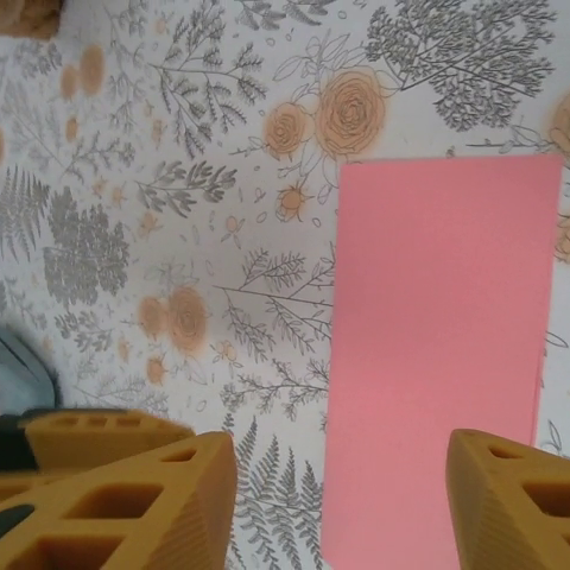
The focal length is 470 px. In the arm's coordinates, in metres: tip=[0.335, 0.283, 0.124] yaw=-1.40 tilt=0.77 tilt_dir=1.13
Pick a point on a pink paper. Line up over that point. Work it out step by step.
Pink paper: at (445, 244)
Spot straight below the gripper: (519, 359)
Error right in the image ≈ -0.030 m
Error up in the image ≈ 0.046 m
Image right, in the arm's axes = (cos(yaw), sin(yaw)) = (cos(-1.40), sin(-1.40)) = (0.170, -0.985)
Image up, in the arm's axes = (-sin(yaw), cos(yaw)) = (0.985, 0.170)
Move = error right × image right + error up × image up = -0.030 × (0.170, -0.985) + 0.046 × (0.985, 0.170) = (0.040, 0.037) m
Goal = tip + move = (0.335, 0.283) + (0.040, 0.037) = (0.375, 0.320) m
Length of the move = √(0.040² + 0.037²) = 0.054 m
Already lined up (within 0.02 m)? 0.054 ≥ 0.02, so no
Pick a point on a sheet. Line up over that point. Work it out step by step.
Sheet: at (168, 153)
Spot straight below the gripper: (519, 359)
Error right in the image ≈ -0.228 m
Error up in the image ≈ 0.111 m
Image right, in the arm's axes = (cos(yaw), sin(yaw)) = (cos(-1.40), sin(-1.40)) = (0.170, -0.985)
Image up, in the arm's axes = (-sin(yaw), cos(yaw)) = (0.985, 0.170)
Move = error right × image right + error up × image up = -0.228 × (0.170, -0.985) + 0.111 × (0.985, 0.170) = (0.071, 0.243) m
Goal = tip + move = (0.335, 0.283) + (0.071, 0.243) = (0.406, 0.526) m
Length of the move = √(0.071² + 0.243²) = 0.253 m
Already lined up (within 0.02 m)? 0.253 ≥ 0.02, so no
